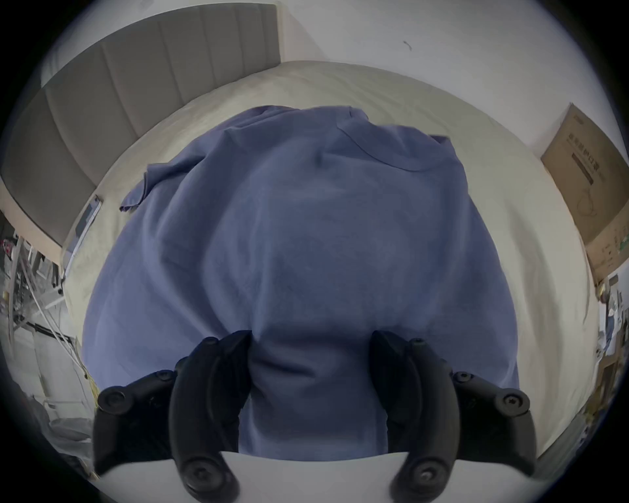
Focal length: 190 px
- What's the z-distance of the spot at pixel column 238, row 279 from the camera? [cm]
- 14.0 centimetres
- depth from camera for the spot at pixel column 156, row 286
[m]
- 0.139 metres
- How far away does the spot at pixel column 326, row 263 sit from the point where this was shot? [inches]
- 5.3 inches
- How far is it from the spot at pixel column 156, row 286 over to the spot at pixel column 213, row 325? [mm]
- 80 millimetres
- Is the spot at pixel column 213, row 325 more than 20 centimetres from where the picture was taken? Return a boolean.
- False
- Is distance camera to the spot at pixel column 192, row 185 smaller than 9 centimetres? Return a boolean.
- False
